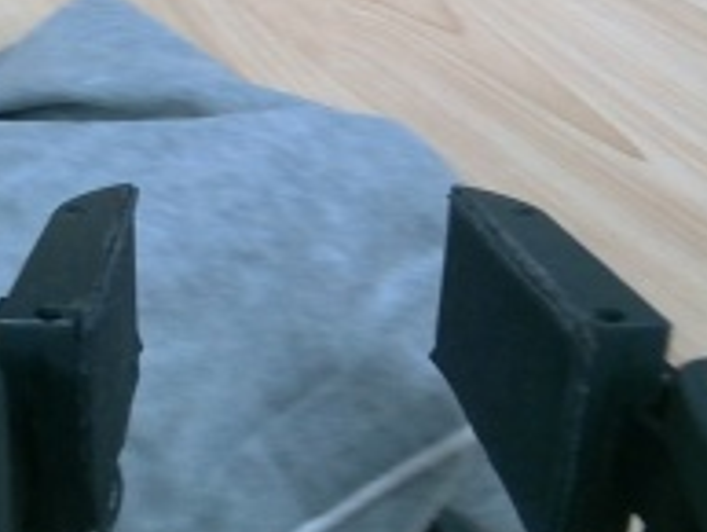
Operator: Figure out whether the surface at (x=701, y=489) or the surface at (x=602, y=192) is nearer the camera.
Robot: the surface at (x=701, y=489)
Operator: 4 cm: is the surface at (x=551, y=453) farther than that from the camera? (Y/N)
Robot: Y
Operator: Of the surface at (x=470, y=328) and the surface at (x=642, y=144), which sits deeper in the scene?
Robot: the surface at (x=642, y=144)
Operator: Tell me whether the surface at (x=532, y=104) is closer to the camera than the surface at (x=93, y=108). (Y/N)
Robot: N
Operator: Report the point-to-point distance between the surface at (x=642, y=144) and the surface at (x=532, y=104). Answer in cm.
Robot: 3.6 cm
